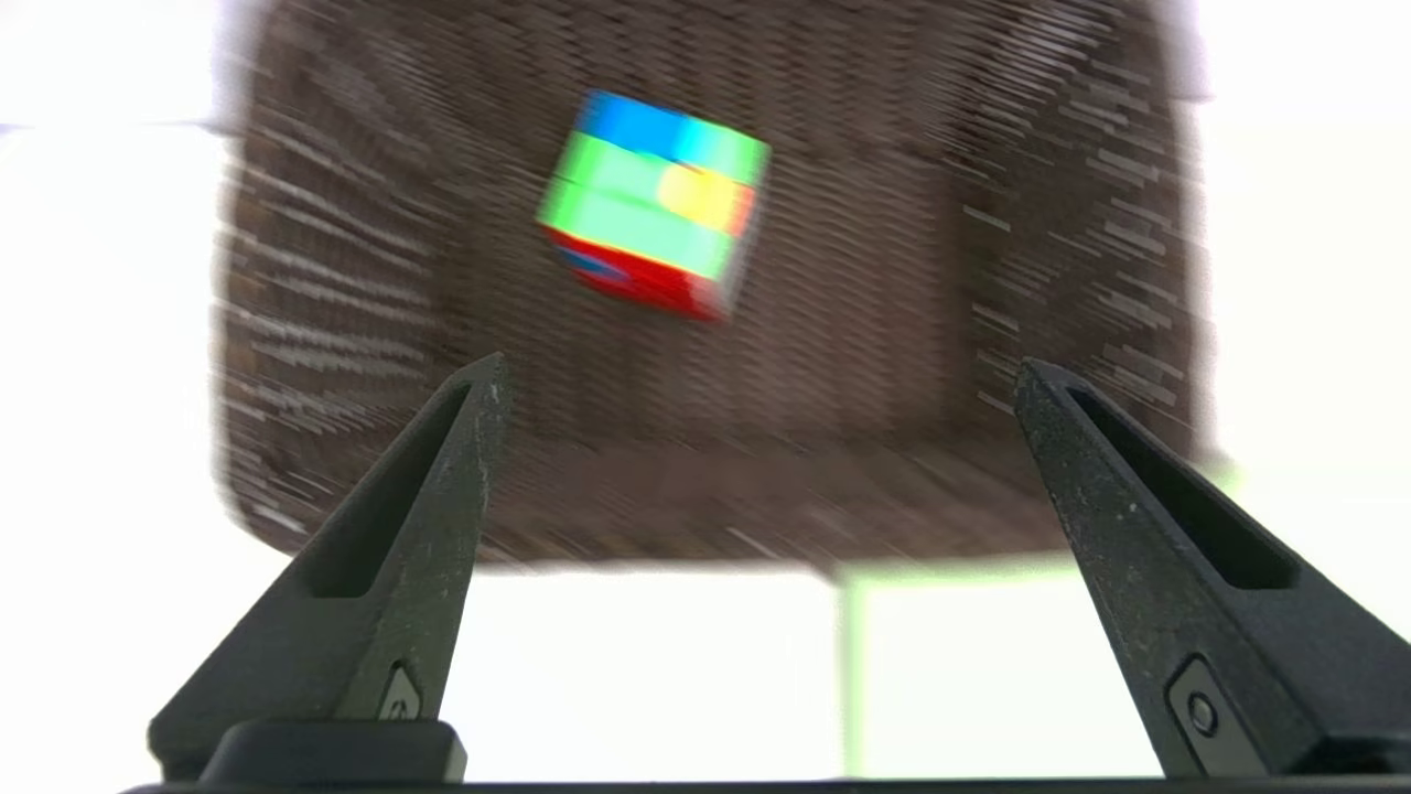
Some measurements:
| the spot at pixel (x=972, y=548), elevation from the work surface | 9.7 cm |
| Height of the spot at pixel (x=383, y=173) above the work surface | 5.2 cm |
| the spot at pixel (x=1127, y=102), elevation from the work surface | 9.6 cm |
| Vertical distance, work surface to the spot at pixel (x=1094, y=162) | 8.0 cm |
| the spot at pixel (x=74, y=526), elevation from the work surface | 0.0 cm |
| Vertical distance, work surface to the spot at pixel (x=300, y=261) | 8.4 cm |
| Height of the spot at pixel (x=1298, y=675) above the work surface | 23.6 cm |
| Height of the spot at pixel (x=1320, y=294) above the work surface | 0.0 cm |
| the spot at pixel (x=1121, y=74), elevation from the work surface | 9.6 cm |
